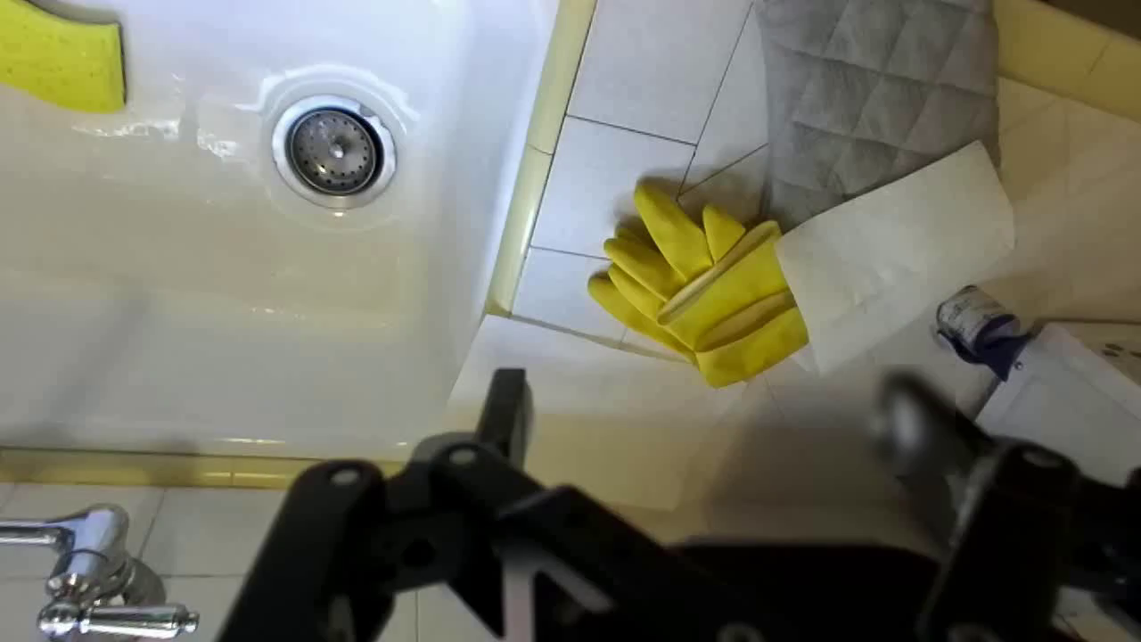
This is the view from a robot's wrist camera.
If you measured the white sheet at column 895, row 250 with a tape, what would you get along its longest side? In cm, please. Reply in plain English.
The longest measurement of the white sheet at column 895, row 250 is around 18.7 centimetres.
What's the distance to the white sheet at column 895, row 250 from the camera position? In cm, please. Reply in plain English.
The white sheet at column 895, row 250 has a depth from the camera of 53.0 centimetres.
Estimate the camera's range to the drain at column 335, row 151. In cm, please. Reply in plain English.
From where the picture was taken, the drain at column 335, row 151 is about 63.3 centimetres away.
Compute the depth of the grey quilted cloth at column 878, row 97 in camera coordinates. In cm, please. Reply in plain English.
In this image, the depth of the grey quilted cloth at column 878, row 97 is roughly 47.5 centimetres.
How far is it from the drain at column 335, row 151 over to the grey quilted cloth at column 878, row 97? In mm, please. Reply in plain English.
The direct distance between the drain at column 335, row 151 and the grey quilted cloth at column 878, row 97 works out to 479 millimetres.
